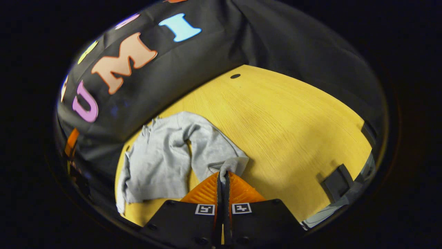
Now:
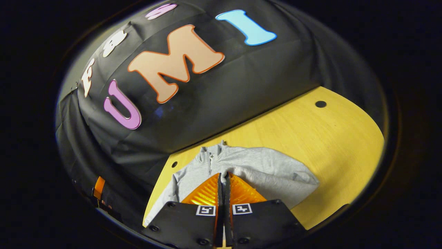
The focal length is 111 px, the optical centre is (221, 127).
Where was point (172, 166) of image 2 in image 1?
[126, 150]
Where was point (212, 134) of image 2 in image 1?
[152, 114]
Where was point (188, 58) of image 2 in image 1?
[131, 58]
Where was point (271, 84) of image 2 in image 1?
[192, 67]
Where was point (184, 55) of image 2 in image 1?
[129, 56]
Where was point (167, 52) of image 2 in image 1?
[117, 56]
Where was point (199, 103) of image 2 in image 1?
[138, 91]
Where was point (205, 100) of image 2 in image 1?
[142, 87]
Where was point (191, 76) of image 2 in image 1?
[132, 71]
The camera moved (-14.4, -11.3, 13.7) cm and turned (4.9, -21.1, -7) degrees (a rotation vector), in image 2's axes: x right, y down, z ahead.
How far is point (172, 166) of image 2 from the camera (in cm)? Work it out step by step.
Match in image 1: (126, 150)
Lens distortion: too large to triangulate
Depth ≈ 58.5 cm
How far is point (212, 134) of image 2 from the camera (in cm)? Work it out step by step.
Match in image 1: (152, 114)
Lens distortion: too large to triangulate
Depth ≈ 62.1 cm
